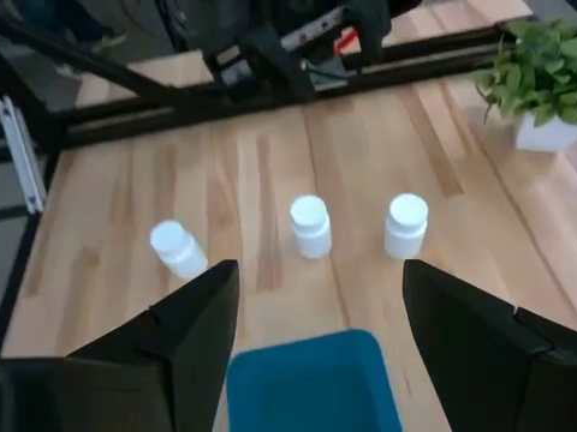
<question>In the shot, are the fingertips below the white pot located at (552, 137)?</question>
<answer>Yes</answer>
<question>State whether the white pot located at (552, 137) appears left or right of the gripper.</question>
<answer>Right</answer>
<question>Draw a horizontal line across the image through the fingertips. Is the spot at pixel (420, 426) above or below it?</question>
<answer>Below</answer>
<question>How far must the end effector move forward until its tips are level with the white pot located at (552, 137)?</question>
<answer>Around 13.2 inches</answer>
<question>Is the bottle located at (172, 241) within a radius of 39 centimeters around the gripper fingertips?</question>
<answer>Yes</answer>
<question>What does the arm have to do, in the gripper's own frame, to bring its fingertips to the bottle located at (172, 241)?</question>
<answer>Left by 5.1 inches / down by 4.1 inches / forward by 10.1 inches</answer>
